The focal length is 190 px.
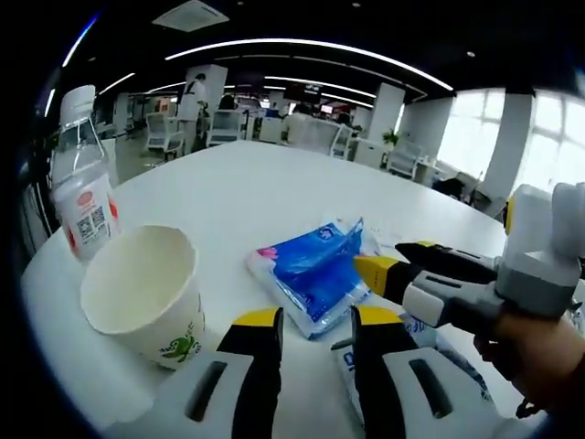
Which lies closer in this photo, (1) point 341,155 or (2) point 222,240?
(2) point 222,240

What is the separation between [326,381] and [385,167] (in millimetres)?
3069

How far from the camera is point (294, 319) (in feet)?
0.459

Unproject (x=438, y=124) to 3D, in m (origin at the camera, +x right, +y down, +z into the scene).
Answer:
(2.962, -2.353, 3.352)

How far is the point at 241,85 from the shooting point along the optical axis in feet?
8.844

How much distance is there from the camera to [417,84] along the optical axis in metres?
3.476

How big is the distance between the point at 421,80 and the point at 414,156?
2814mm

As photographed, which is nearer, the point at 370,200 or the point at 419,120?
the point at 370,200

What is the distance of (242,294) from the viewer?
158mm

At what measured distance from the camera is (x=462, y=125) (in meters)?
2.538

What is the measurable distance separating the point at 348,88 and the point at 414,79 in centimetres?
200.7

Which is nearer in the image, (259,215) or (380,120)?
(259,215)

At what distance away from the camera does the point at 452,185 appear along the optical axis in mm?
1913

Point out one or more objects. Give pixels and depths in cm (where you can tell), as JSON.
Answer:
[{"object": "water bottle", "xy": [80, 183]}, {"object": "paper cup", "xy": [142, 293]}, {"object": "blue tissue pack", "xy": [315, 272], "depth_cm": 16.8}, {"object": "desk stand white columns", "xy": [208, 96]}, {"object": "broad white desk", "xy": [238, 197], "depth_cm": 31.3}, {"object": "square air vent", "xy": [190, 15]}]

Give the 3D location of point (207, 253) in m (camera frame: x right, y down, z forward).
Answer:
(-0.114, 0.031, 0.188)

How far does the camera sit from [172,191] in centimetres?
28.5

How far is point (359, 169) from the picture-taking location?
69.5 cm

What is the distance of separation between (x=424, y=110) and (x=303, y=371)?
591.4 centimetres
